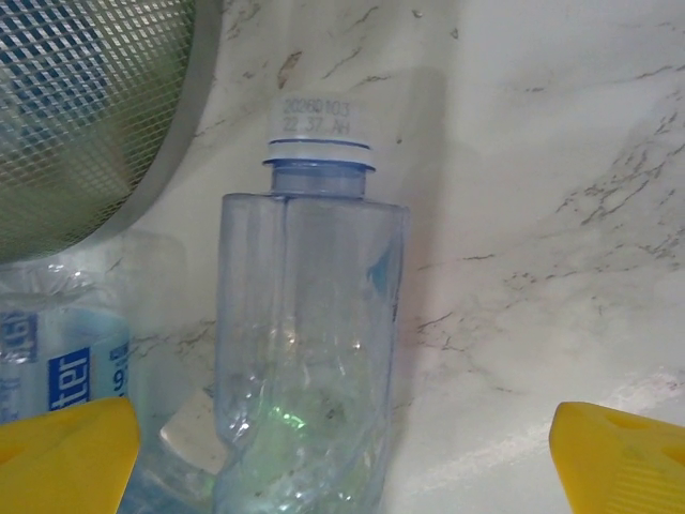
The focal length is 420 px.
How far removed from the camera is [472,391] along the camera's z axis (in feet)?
0.476

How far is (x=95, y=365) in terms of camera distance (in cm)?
16.6

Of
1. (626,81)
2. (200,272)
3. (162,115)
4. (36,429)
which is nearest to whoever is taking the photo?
(36,429)

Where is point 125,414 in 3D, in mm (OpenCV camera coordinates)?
(-46, 33, 89)

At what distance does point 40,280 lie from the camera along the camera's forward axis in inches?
6.66

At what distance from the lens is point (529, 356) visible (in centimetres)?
13.7

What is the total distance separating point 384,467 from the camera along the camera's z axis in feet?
0.504

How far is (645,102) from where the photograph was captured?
12.0 cm

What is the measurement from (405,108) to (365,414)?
0.328 feet

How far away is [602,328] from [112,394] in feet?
0.614

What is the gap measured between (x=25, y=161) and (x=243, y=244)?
0.067 m

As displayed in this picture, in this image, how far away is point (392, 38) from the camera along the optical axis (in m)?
0.141

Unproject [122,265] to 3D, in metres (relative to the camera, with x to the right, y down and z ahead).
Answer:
(-0.100, 0.002, 0.190)

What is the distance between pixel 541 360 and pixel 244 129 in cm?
13.5

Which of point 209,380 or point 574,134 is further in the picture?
point 209,380

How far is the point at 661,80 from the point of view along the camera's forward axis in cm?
11.8

